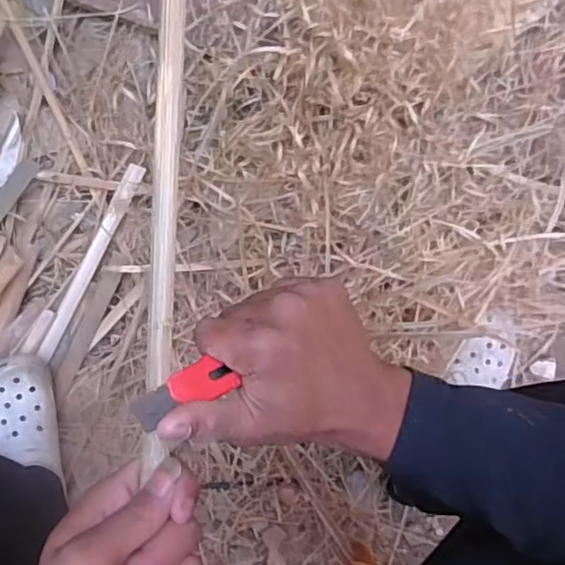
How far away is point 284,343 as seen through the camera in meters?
0.299

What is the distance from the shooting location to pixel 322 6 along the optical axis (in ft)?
2.341

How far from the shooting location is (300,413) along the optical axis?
1.024ft

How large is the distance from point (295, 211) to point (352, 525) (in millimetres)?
409

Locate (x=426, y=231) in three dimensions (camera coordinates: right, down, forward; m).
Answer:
(0.153, -0.051, 0.749)

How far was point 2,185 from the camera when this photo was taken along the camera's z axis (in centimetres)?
74.2

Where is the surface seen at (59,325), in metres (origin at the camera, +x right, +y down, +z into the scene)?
(-0.283, 0.055, 0.721)

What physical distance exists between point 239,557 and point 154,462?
539 millimetres

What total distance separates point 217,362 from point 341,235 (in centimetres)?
45.9

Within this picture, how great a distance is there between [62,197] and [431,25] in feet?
1.526

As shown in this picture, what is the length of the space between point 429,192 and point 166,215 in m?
0.484

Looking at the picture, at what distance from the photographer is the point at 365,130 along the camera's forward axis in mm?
701

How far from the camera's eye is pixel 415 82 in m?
0.728

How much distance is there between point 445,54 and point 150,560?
633 millimetres

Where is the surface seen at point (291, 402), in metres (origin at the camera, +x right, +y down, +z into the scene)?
(0.003, 0.062, 0.306)

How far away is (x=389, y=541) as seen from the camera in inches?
31.47

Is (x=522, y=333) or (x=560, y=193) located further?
(x=522, y=333)

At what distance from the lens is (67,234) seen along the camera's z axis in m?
0.771

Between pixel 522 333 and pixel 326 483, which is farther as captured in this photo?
pixel 522 333

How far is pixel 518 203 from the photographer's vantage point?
0.742 m
